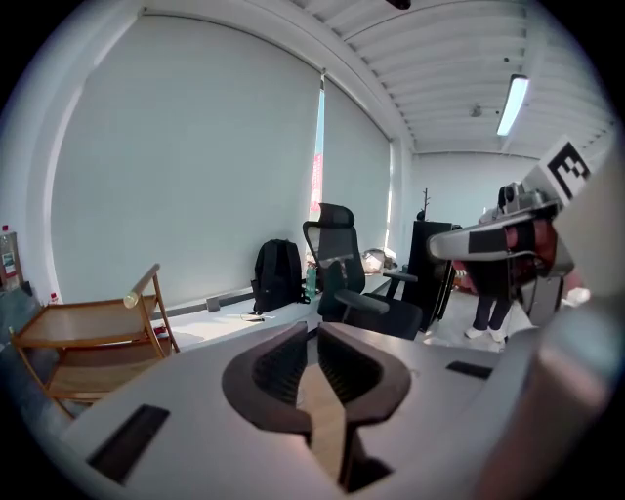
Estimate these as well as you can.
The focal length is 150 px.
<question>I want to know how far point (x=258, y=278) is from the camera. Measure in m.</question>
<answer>0.924 m</answer>
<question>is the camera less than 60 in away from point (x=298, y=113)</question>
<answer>yes</answer>
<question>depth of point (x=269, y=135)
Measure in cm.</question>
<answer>87.7 cm</answer>
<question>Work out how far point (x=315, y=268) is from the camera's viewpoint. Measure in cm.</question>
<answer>114.8 cm</answer>
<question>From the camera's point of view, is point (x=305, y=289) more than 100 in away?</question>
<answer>no</answer>
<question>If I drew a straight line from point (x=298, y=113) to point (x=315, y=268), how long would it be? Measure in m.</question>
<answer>1.317 m</answer>
